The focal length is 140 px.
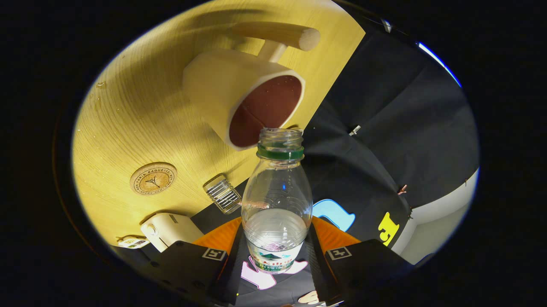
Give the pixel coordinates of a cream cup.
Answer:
(243, 96)

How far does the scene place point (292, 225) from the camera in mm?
94

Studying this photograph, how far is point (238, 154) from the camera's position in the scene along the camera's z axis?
0.38 metres

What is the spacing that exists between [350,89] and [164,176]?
1084 millimetres

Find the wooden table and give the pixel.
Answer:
[140,115]

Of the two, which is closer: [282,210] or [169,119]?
[282,210]

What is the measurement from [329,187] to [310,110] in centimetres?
50.0

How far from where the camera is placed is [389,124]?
709 millimetres

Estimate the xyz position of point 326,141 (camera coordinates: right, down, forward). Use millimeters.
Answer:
(346, -144, 933)

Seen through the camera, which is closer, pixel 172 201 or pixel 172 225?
pixel 172 225

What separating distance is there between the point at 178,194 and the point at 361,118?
1.10 meters

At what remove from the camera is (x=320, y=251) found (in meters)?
0.07

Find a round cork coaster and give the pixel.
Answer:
[153, 178]

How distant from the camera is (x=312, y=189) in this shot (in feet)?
2.36

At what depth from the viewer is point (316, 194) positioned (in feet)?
2.32

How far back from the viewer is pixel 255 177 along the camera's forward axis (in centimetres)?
10.2

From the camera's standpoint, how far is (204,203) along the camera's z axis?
46.0 cm

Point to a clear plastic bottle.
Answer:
(277,200)

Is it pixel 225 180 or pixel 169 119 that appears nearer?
pixel 169 119

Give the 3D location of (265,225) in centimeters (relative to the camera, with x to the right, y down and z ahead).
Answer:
(-0.9, 5.8, 9.5)

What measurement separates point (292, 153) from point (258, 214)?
57 mm
